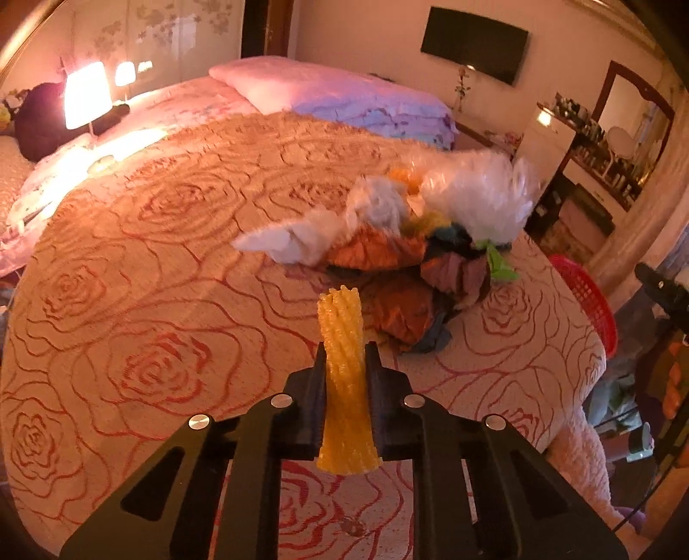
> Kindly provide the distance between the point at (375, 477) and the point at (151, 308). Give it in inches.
6.6 inches or so.
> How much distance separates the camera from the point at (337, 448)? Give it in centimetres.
It's about 8.3 centimetres away.
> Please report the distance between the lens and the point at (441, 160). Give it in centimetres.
It's about 18.7 centimetres away.
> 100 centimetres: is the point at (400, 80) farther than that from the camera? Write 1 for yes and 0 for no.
1
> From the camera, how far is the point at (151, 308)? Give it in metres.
Close to 0.141 metres.
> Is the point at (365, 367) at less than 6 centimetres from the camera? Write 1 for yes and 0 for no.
0
